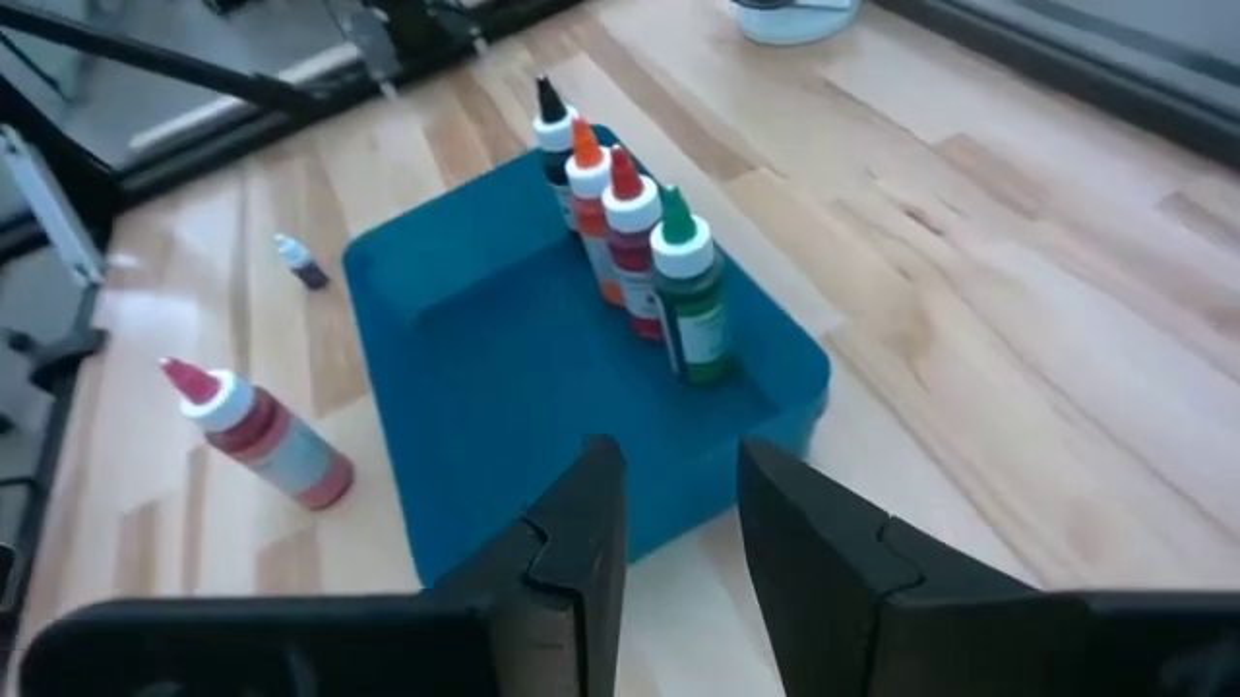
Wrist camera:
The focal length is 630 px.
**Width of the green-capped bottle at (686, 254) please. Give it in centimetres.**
3.0

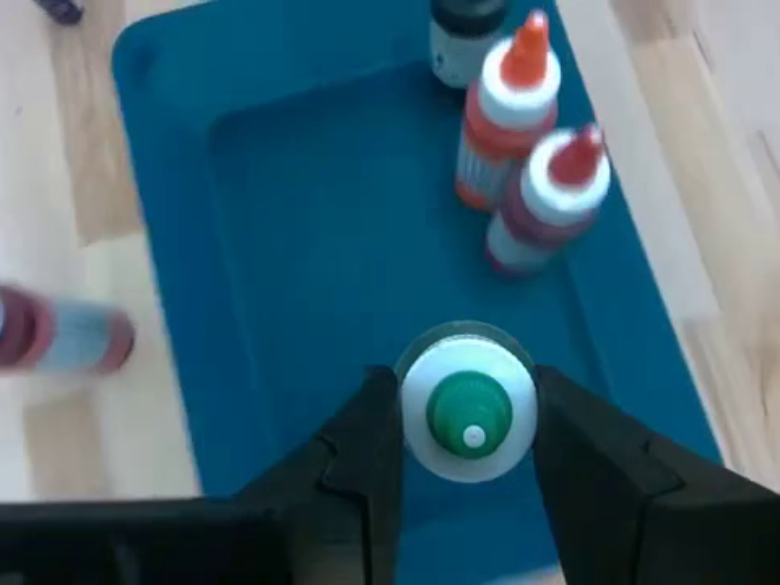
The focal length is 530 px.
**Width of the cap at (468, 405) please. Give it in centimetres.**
1.5

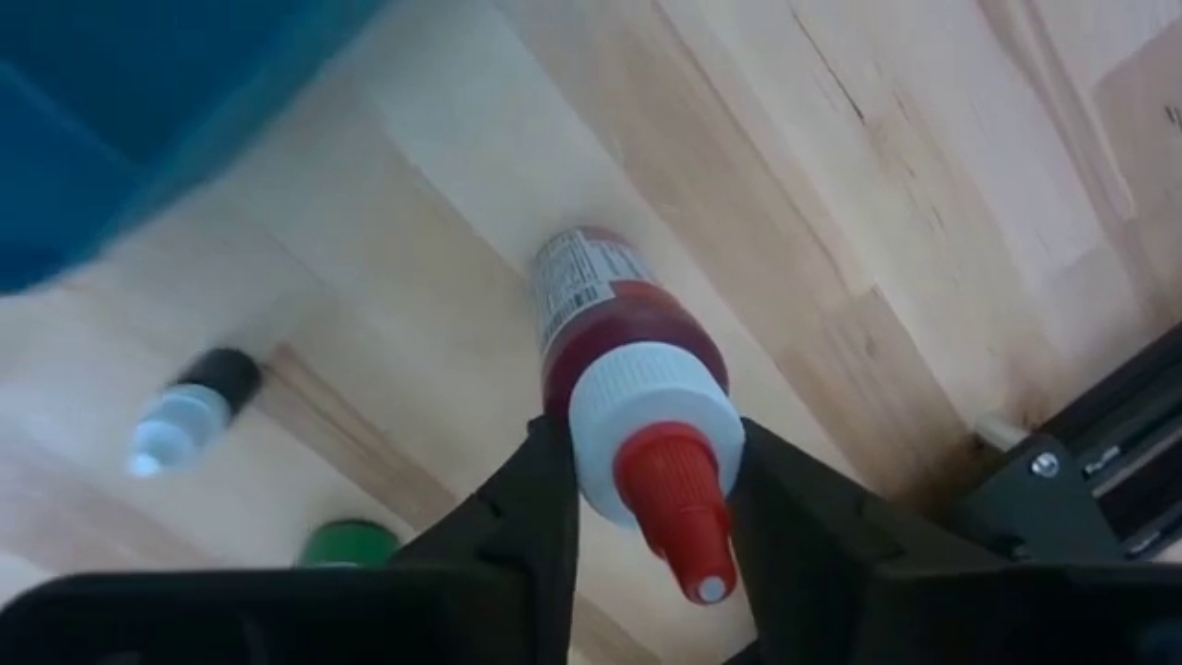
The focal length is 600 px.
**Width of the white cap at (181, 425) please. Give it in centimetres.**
1.7

